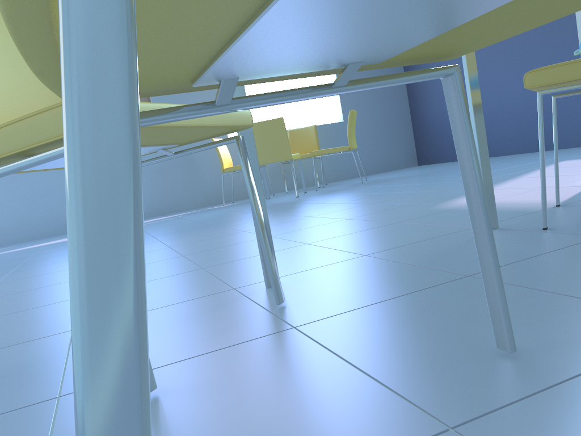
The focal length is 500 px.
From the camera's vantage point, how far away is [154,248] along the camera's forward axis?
234 centimetres

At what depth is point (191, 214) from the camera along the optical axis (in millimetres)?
4558

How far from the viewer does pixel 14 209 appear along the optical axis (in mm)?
4958

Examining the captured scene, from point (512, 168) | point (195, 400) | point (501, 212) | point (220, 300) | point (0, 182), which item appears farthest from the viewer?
point (0, 182)

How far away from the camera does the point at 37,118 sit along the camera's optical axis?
632mm

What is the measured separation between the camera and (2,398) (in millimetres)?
723

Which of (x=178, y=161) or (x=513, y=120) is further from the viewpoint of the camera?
(x=178, y=161)

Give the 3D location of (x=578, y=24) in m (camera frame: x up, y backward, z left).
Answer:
(0.71, -1.83, -1.05)

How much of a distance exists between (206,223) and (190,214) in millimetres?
1378

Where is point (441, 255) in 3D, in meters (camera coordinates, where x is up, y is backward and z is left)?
(-0.09, -1.14, -0.34)

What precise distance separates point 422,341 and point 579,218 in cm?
86

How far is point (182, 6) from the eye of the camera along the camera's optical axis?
222 mm

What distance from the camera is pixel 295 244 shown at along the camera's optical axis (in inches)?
66.2

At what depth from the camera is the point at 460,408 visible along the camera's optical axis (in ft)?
1.57

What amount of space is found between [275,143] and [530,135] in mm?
2488

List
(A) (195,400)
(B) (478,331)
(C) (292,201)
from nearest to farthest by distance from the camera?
(A) (195,400) < (B) (478,331) < (C) (292,201)

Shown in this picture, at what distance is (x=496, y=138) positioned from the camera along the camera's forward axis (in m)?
5.25

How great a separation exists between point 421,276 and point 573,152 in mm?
3496

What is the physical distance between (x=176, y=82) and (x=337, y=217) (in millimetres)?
1929

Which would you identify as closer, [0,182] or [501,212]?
[501,212]

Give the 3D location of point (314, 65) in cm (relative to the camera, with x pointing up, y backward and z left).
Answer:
(12, -40, -2)

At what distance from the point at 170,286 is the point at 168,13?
3.87ft

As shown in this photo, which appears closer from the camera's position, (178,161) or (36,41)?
(36,41)
